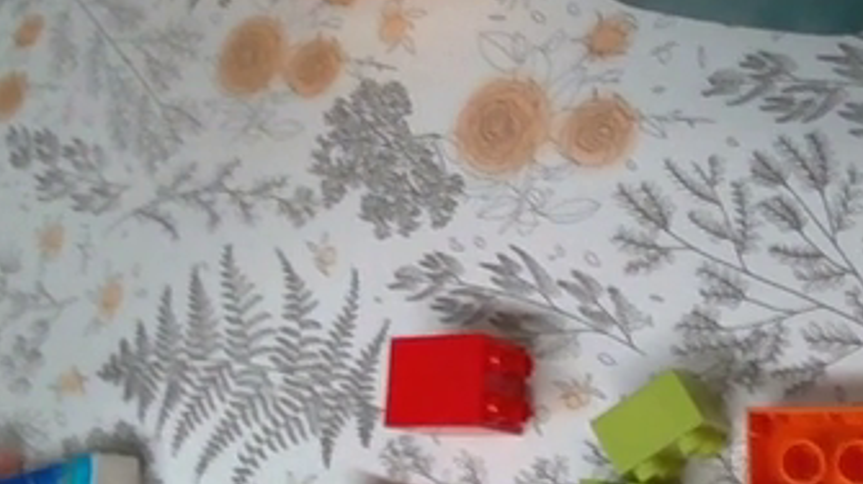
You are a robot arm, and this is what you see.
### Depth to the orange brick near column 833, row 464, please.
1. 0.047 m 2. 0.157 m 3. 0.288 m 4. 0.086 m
3.

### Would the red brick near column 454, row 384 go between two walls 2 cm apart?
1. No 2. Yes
1.

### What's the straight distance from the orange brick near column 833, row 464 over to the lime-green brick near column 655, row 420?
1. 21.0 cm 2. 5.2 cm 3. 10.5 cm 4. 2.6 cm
2.

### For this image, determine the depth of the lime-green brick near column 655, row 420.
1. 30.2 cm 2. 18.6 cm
1.

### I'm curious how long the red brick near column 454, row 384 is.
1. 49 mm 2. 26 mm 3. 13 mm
1.

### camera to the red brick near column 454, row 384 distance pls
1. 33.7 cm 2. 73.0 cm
1.

